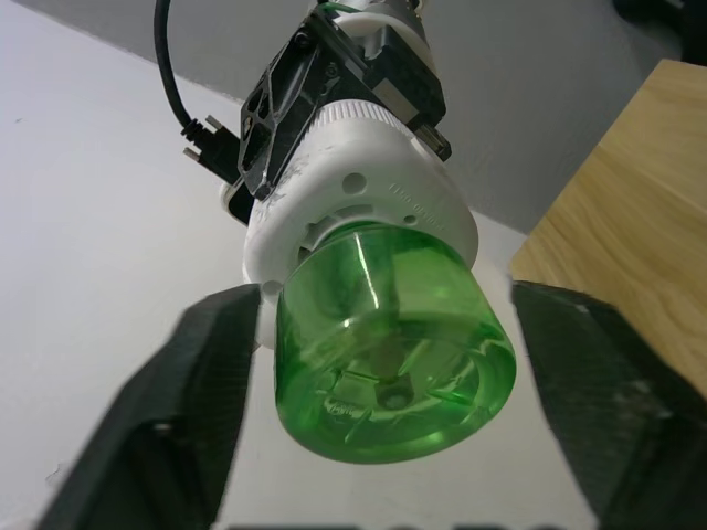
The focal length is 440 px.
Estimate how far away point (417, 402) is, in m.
0.093
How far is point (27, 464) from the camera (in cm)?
25.0
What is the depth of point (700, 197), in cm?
36.9
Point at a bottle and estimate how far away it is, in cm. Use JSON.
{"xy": [387, 363], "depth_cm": 8.3}
